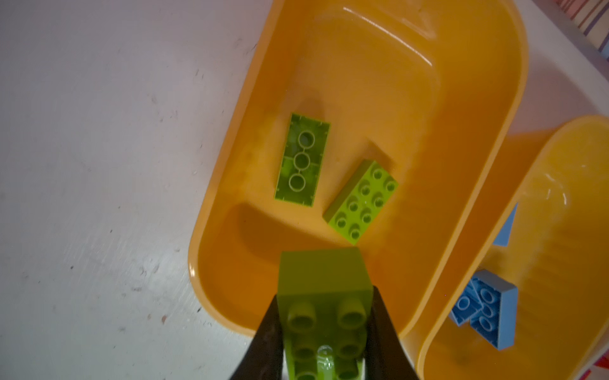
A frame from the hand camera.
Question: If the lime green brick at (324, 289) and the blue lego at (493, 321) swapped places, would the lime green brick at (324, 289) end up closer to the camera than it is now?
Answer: no

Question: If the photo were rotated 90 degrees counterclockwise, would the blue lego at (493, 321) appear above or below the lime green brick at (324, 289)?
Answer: above

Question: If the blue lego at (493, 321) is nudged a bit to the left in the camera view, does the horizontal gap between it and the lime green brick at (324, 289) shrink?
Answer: yes

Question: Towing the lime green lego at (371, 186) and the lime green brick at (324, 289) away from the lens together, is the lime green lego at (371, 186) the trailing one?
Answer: no

